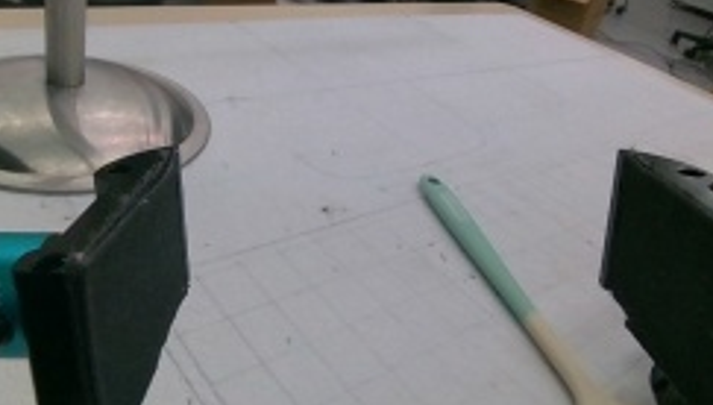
Q1. How far is the spot at column 556, row 13 located from the spot at column 385, row 259? Answer in cm. Format: JSON
A1. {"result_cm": 291.3}

Q2. Calculate the distance from the brush near column 512, row 292 to the spot at column 500, row 336. Answer in cm. Format: JSON
A2. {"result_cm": 2.5}

Q3. Looking at this photo, is the spot at column 661, row 22 farther from the camera than the brush near column 512, row 292? Format: JSON
A3. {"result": true}

Q4. The spot at column 638, row 68 is how far from the camera? Answer in cm. Format: JSON
A4. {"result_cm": 66.3}

